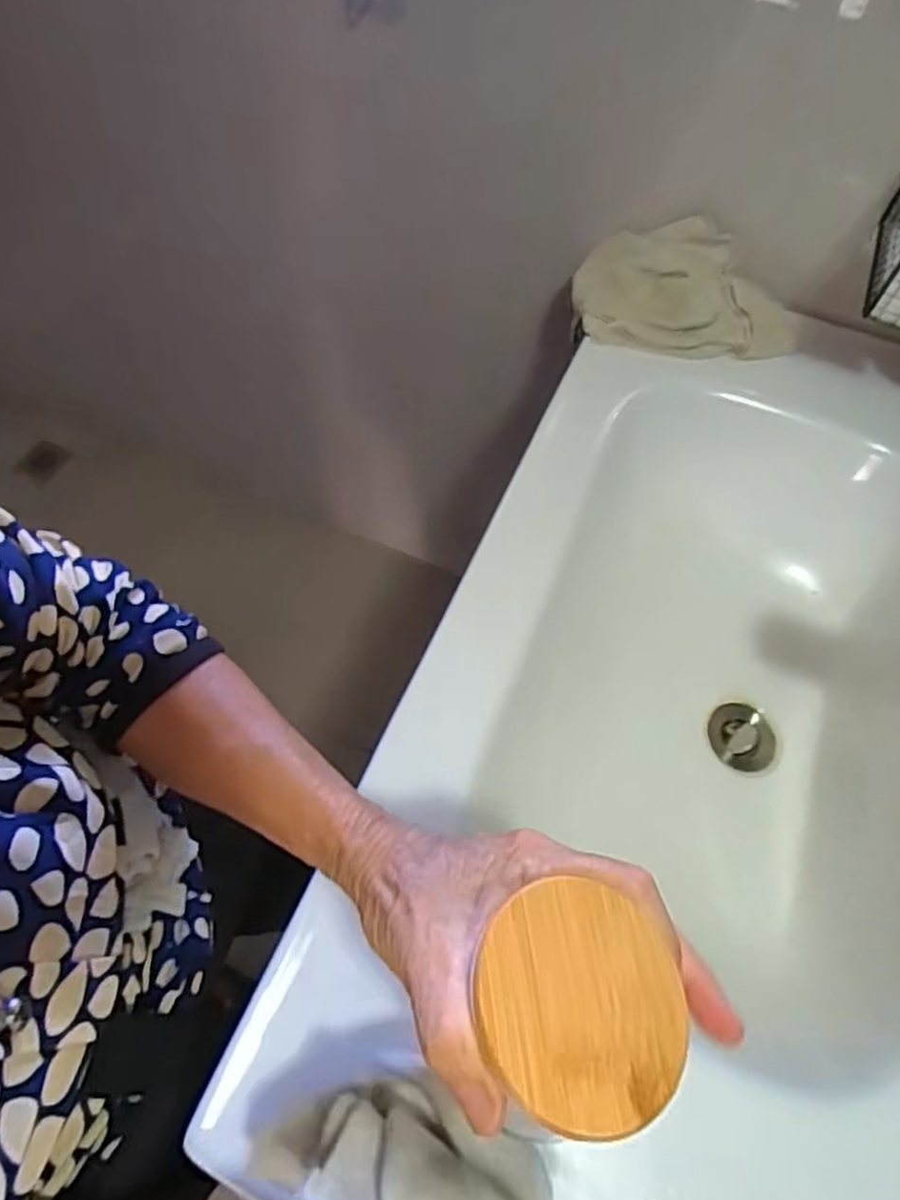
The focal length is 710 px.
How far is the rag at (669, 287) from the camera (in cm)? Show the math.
Edge pixels: (571, 308), (794, 315)
Physical span ≈ 22.3 cm
Span in the image = √((794 - 571)² + (315 - 308)²) = 223 px
Depth = focal length · physical span / span in the image = 710 · 22.3 / 223 = 71.0 cm
